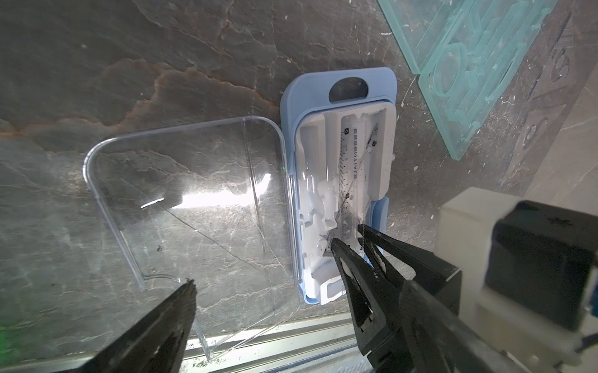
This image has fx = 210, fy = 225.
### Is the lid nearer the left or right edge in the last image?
Left

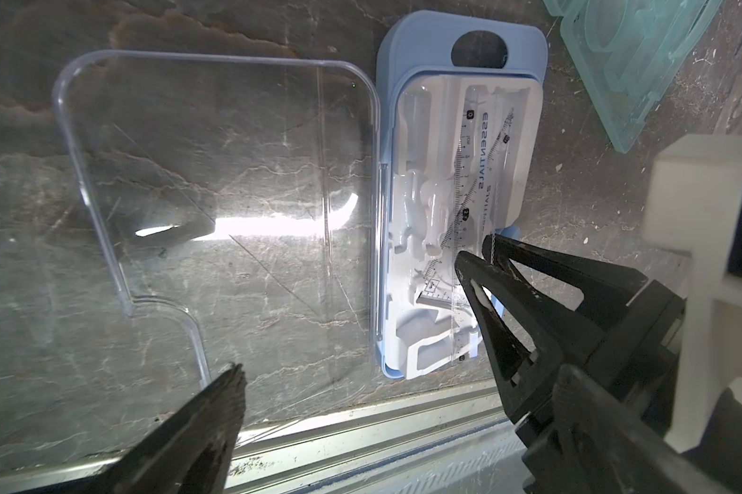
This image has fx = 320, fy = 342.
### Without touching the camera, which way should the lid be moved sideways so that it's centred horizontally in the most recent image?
Right

